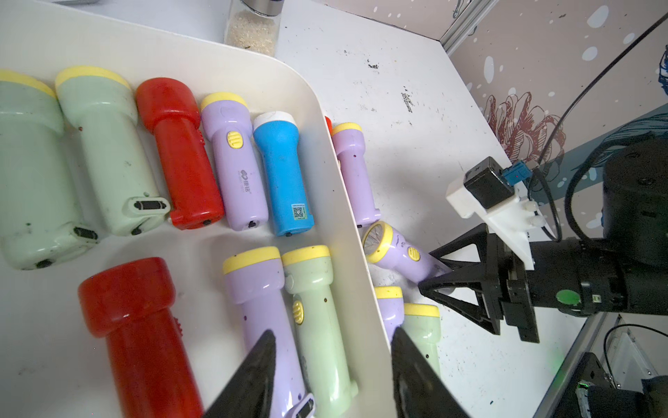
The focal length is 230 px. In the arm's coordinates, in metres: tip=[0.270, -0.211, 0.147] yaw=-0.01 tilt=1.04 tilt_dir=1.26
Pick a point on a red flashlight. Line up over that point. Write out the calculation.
Red flashlight: at (165, 100)
Where the gripper would land: (262, 339)
Gap right in the image ≈ -0.114 m
Gap up in the image ≈ 0.165 m
Image right, in the arm's axes = (cos(yaw), sin(yaw)) = (cos(-0.01), sin(-0.01)) = (1.000, -0.010)
Image up, in the arm's axes = (-sin(yaw), cos(yaw)) = (0.010, 1.000)
Move = gap right × image right + gap up × image up = -0.114 × (1.000, -0.010) + 0.165 × (0.010, 1.000) = (-0.112, 0.166) m
Target = tip + move = (0.270, -0.211) + (-0.112, 0.166) = (0.158, -0.045) m
Length of the move = √((-0.112)² + 0.166²) = 0.200 m
Lined up to begin with (within 0.02 m)? 0.200 ≥ 0.02, so no
